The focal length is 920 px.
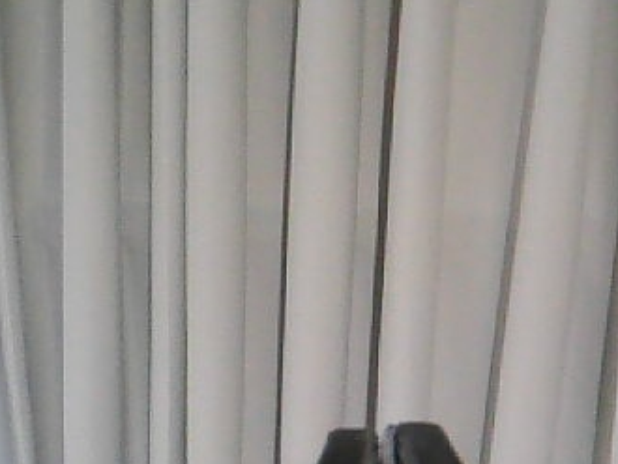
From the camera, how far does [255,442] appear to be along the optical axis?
3.606 feet

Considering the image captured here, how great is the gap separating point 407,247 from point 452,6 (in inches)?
10.16

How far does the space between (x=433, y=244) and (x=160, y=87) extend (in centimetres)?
33.5

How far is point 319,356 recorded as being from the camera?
1052mm

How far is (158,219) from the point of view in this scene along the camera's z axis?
3.321 feet

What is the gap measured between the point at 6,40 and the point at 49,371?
14.18 inches

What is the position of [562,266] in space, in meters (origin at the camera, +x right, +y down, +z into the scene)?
(0.277, 0.038, 0.992)

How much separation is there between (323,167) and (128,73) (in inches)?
8.99

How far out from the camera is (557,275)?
99.2 centimetres

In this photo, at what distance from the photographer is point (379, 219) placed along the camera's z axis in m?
1.017

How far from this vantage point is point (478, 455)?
1.126m

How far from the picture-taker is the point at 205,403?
1081 mm

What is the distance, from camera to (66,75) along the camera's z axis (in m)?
0.977

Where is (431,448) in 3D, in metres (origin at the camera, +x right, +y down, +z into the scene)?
(0.015, 0.026, 0.109)

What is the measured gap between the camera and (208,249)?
3.371 feet

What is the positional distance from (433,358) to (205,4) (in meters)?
0.457

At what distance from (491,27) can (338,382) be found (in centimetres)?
42.9

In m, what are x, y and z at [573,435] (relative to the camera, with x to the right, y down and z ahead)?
(0.311, 0.239, 1.061)
